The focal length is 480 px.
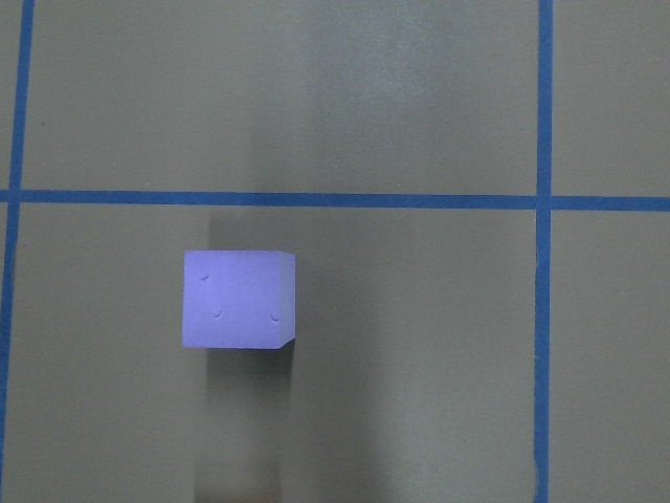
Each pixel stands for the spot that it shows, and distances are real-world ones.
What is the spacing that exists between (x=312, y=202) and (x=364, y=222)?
0.042m

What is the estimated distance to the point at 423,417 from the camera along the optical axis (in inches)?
13.56

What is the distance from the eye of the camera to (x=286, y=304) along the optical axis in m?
0.320

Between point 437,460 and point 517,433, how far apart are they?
60 mm

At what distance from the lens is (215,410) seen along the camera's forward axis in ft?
1.172

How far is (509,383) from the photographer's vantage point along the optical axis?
34.1 cm

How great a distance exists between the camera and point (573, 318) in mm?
339

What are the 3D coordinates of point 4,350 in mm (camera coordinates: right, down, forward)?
(-257, 78, 373)

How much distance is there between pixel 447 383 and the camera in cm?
34.4

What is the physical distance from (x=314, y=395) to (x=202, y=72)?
258 mm

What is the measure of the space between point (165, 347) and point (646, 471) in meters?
0.352

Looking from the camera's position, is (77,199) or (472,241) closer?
(472,241)

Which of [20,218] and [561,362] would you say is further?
[20,218]

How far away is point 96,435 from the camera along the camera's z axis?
1.193 ft

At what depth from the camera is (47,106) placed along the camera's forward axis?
1.248 ft

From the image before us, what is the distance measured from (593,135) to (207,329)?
29.7 centimetres

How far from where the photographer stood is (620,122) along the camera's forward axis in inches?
13.51

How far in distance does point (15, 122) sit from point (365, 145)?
27.9 centimetres

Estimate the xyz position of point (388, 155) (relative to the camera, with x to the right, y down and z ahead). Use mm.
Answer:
(40, -69, 356)

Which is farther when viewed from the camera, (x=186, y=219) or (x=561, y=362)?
(x=186, y=219)

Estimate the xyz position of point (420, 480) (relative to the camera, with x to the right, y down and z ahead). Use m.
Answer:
(0.060, 0.164, 0.342)
